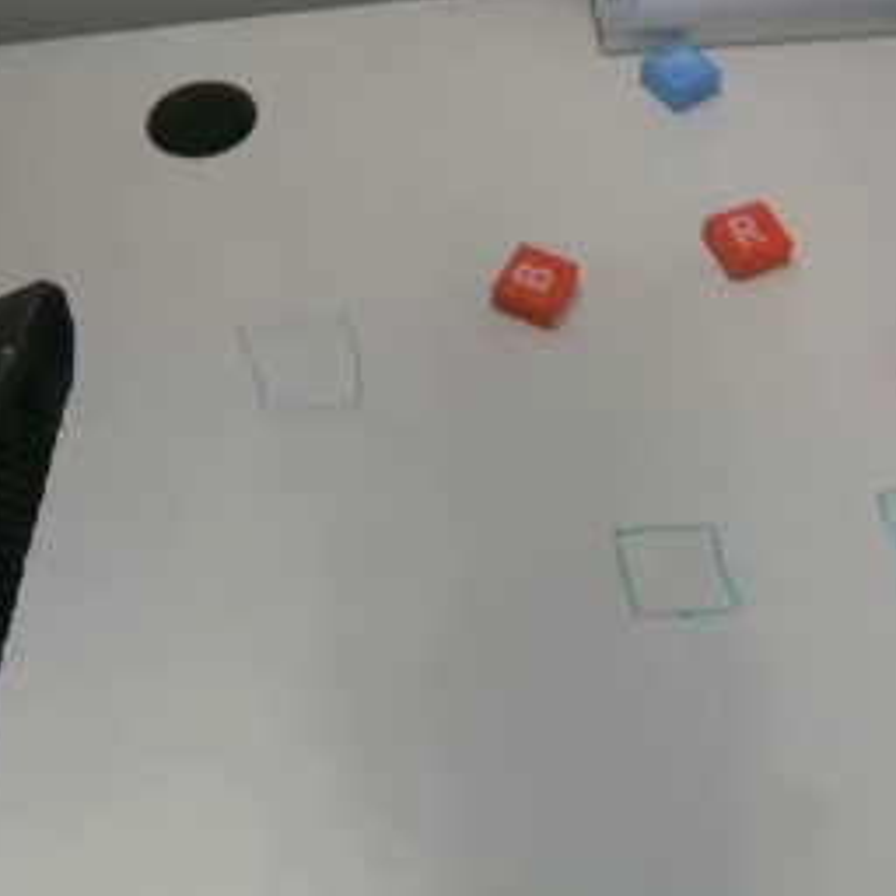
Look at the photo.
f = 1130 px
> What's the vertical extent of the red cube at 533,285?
1.7 cm.
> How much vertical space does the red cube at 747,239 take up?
1.6 cm.
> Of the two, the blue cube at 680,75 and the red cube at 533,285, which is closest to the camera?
The red cube.
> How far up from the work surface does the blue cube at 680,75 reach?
1.8 cm.
